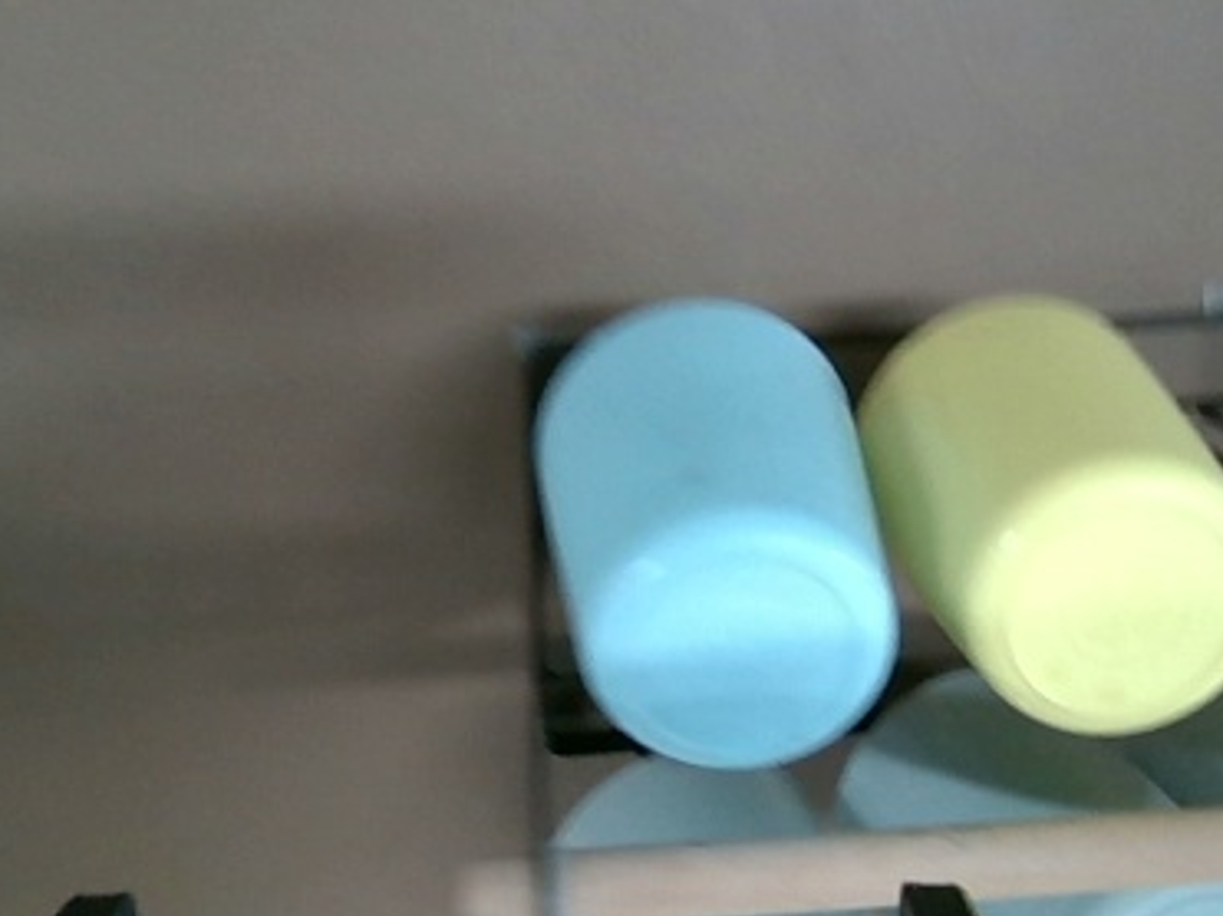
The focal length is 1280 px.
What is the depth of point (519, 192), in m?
0.363
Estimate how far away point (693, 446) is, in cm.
23.4
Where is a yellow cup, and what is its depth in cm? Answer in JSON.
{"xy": [1069, 528], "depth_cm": 22.2}
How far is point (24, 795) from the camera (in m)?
0.406
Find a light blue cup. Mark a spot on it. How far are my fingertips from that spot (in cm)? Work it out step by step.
Where the fingertips would meet: pixel (526, 912), depth ≈ 16.4 cm
Light blue cup: pixel (703, 482), depth ≈ 22.6 cm
Forward = object depth - fingertip depth = 22.6 - 16.4 = 6.2 cm
Right of the fingertips ≈ 2.7 cm
Down from the fingertips ≈ -5.3 cm
Distance = sqrt(forward^2 + right^2 + down^2) = sqrt(6.2^2 + 2.7^2 + (-5.3)^2) = 8.6 cm
